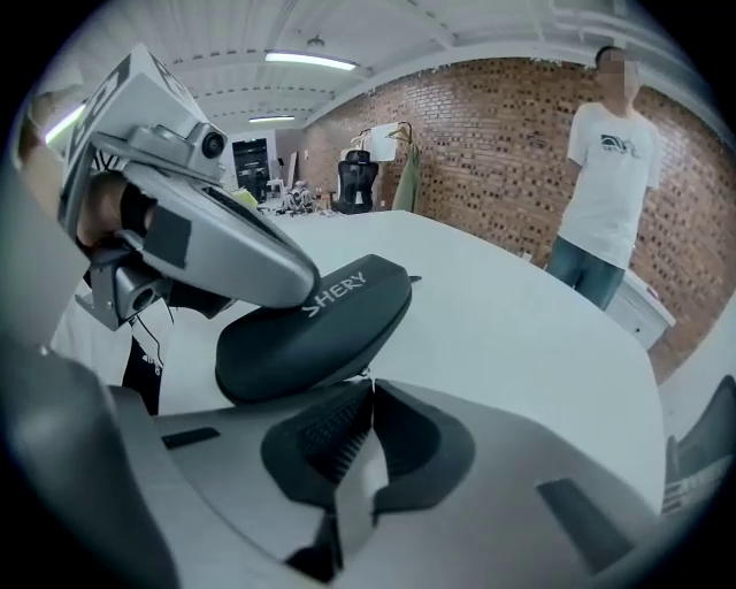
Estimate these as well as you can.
(1) how about the spot at (474, 371), is it farther than 0.2 meters from the camera
Solution: no
(2) What's the z-distance of the spot at (424, 379) from the camera? Report lengths in m. Number only.
Solution: 0.13
(3) Report the depth value at the spot at (328, 189). Report lengths in m. Number only.
Solution: 4.09
(4) The spot at (329, 137) — depth? Report lengths in m. Number only.
Solution: 3.23
(5) Where along the depth axis is the spot at (346, 137), counting from the camera? Report lengths in m. Number only.
Solution: 2.79
(6) Would you say the spot at (508, 346) lies more than 0.3 meters from where the camera is?
Solution: no
